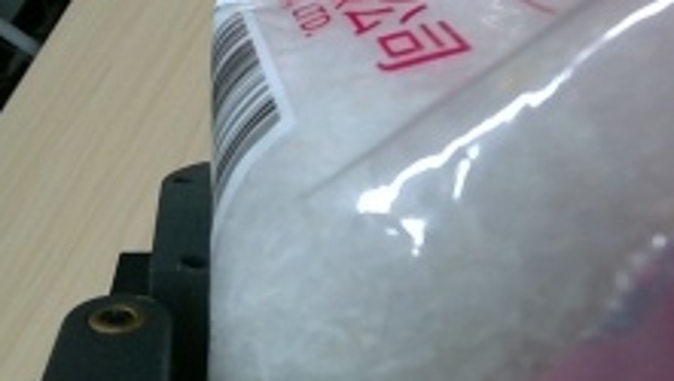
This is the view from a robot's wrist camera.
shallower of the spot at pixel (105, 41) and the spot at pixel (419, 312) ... The spot at pixel (419, 312).
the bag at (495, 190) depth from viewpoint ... 61 mm.
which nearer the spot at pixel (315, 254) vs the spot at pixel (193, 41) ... The spot at pixel (315, 254).
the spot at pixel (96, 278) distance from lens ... 324 mm.
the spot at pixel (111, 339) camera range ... 72 mm.
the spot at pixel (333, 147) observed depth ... 72 mm.
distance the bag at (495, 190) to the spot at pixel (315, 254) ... 18 mm.
